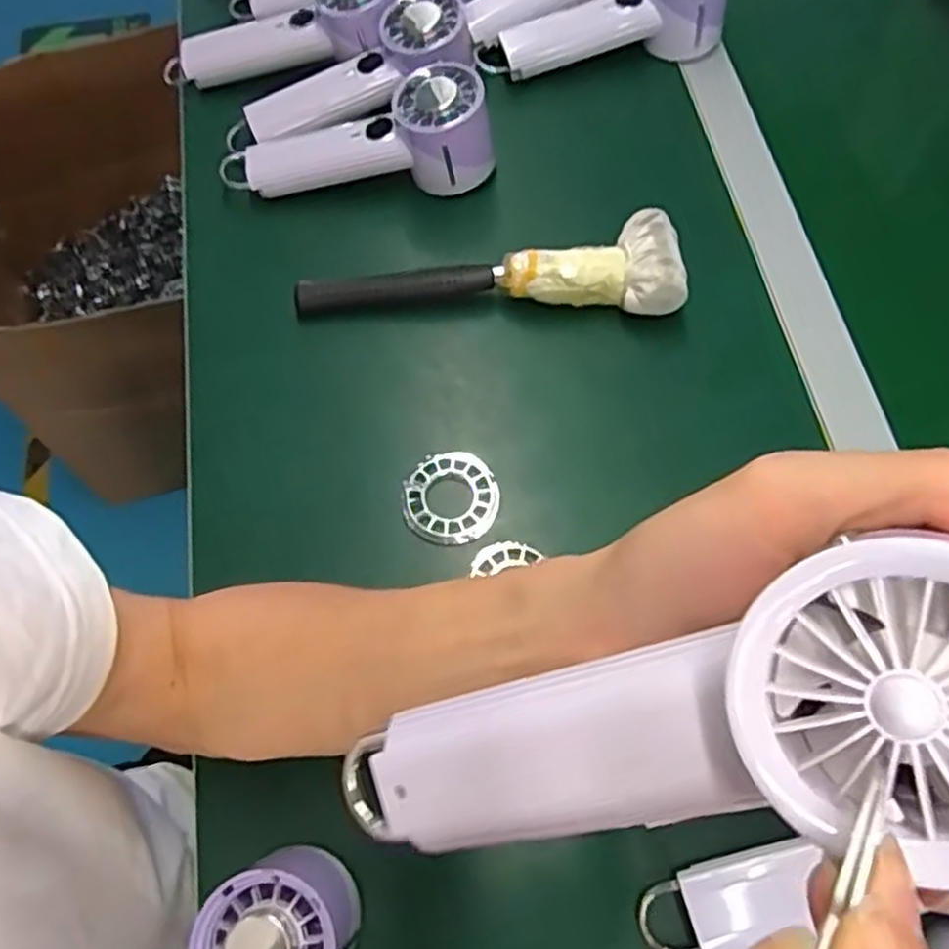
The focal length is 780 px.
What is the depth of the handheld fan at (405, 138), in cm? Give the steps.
Edge pixels: (221, 159), (495, 158)
Actual size across the view ~ 19.4 cm
Size in the image = sqrt((495 - 221)**2 + (159 - 158)**2) = 274 px
Depth = focal length * actual size / size in the image = 780 * 19.4 / 274 = 55.2 cm
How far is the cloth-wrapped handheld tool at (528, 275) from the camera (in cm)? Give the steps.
Edge pixels: (298, 315), (676, 236)
Actual size across the view ~ 25.8 cm
Size in the image = sqrt((676 - 298)**2 + (315 - 236)**2) = 386 px
Depth = focal length * actual size / size in the image = 780 * 25.8 / 386 = 52.1 cm
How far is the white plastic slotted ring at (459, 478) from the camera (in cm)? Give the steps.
Edge pixels: (402, 499), (500, 499)
Actual size across the view ~ 6.0 cm
Size in the image = 500 - 402 = 98 px
Depth = focal length * actual size / size in the image = 780 * 6.0 / 98 = 47.8 cm
